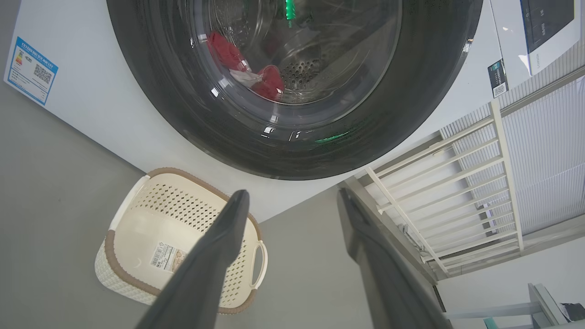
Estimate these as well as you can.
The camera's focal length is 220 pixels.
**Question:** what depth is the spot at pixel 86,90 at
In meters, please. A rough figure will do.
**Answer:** 0.38 meters

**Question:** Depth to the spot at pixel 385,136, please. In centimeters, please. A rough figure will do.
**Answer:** 39 centimeters

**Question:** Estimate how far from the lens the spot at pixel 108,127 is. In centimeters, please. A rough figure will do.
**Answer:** 44 centimeters

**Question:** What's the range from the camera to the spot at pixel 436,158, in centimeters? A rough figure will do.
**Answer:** 170 centimeters

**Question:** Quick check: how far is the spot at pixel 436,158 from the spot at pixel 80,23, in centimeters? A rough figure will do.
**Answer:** 200 centimeters

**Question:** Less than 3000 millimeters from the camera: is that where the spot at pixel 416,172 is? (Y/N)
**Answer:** Y

